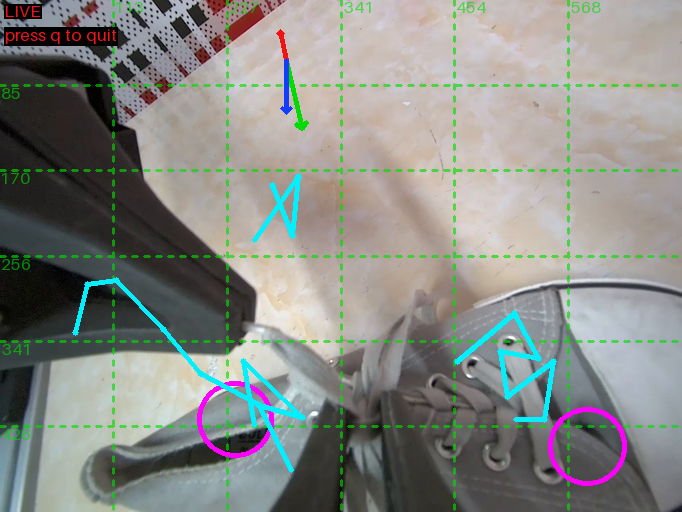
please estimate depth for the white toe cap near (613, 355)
9.5 cm
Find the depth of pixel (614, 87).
17.8 cm
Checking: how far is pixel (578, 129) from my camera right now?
17.6 cm
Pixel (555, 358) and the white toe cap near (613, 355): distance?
1.8 cm
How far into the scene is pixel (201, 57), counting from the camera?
48.5 cm
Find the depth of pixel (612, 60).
18.6 cm
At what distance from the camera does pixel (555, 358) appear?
10.2 cm
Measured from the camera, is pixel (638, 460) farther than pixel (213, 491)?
no
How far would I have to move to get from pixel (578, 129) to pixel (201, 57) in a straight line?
54.3 cm
